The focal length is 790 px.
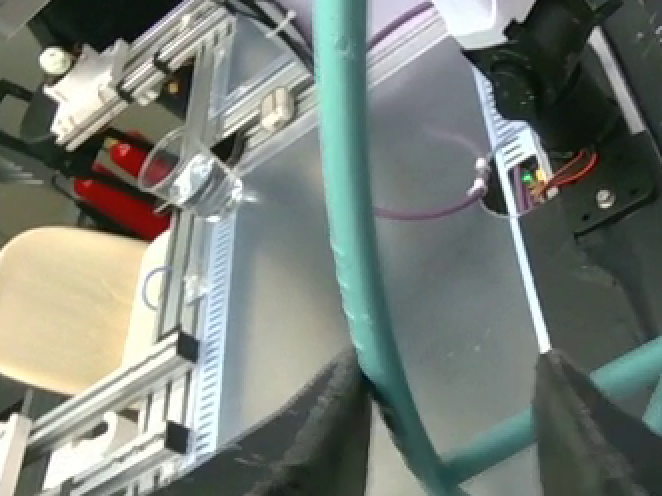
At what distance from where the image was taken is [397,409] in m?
0.135

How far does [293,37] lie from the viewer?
0.885 meters

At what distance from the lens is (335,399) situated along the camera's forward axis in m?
0.112

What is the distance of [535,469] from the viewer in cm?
50.3

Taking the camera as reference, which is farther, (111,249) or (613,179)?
(111,249)

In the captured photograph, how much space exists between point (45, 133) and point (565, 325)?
143.3cm

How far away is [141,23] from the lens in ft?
4.875

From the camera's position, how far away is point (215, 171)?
0.937m

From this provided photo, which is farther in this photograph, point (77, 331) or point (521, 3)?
point (77, 331)

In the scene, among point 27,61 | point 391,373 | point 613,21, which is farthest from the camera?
point 27,61

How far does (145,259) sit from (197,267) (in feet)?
2.092

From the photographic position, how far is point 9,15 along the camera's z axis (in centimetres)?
87.4

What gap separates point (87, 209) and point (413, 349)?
2.302 metres

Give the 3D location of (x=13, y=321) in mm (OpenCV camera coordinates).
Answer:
(-526, 123, 1410)

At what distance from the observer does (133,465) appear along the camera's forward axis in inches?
31.01

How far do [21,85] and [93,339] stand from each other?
2.647 ft

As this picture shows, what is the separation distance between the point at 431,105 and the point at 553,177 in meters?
0.224

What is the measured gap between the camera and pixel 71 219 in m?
3.098

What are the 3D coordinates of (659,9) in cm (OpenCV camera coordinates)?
(28.4, -20.8, 64.5)

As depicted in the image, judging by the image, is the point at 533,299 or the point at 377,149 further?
the point at 377,149

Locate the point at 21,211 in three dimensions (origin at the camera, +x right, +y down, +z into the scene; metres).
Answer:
(-1.092, -0.132, 3.003)

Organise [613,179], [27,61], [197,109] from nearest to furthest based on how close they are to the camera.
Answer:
[613,179], [197,109], [27,61]

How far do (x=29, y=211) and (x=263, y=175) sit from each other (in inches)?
89.71
